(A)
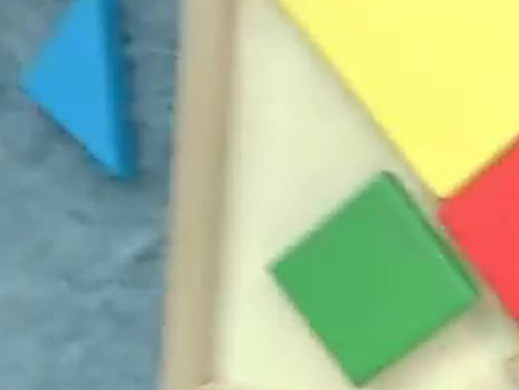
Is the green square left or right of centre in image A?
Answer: right
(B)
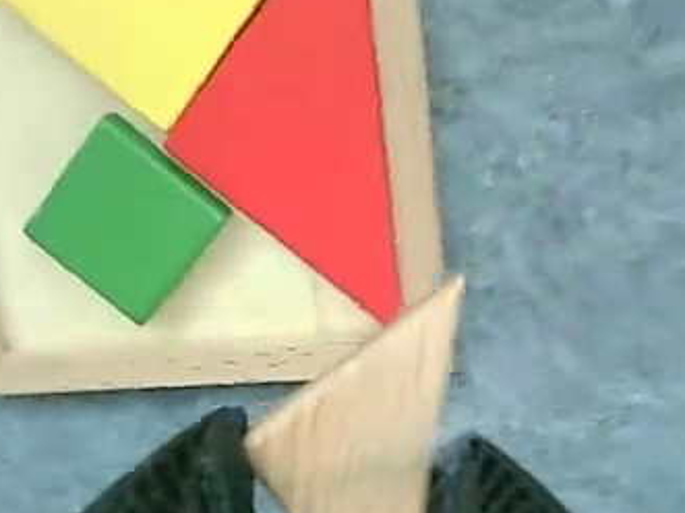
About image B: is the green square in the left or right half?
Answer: left
